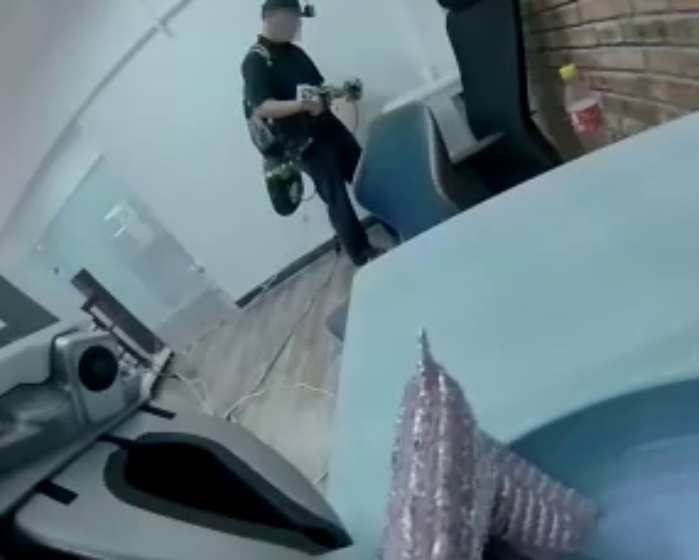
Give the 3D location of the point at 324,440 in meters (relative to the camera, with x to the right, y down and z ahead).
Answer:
(-0.124, 0.657, 1.486)

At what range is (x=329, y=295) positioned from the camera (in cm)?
258.1

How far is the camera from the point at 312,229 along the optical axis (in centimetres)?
314.5

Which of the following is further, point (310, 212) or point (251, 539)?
point (310, 212)

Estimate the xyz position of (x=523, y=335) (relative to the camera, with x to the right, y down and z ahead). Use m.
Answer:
(0.089, 0.027, 0.178)

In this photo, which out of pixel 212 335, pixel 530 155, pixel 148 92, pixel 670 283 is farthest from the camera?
pixel 212 335

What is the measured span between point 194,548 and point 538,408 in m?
0.14

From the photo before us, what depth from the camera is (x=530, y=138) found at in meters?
1.02

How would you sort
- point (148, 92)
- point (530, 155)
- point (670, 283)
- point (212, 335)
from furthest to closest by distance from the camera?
point (212, 335), point (148, 92), point (530, 155), point (670, 283)

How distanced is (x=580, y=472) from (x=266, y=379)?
89.85 inches

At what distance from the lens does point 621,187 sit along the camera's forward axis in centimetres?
22.9

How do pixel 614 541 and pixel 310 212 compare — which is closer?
pixel 614 541

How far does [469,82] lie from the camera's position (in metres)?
1.25

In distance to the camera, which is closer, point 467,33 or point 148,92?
point 467,33

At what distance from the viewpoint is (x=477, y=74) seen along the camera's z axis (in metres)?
1.17

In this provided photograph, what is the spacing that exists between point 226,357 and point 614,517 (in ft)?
10.07

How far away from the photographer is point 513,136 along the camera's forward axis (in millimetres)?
1046

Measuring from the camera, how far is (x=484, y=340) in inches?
7.64

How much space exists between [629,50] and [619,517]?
88.8cm

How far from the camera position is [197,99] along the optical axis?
9.014 ft

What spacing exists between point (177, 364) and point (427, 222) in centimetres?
347.2

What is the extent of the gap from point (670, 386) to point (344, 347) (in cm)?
22.6

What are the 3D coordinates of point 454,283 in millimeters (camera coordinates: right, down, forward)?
(73, 1, 257)
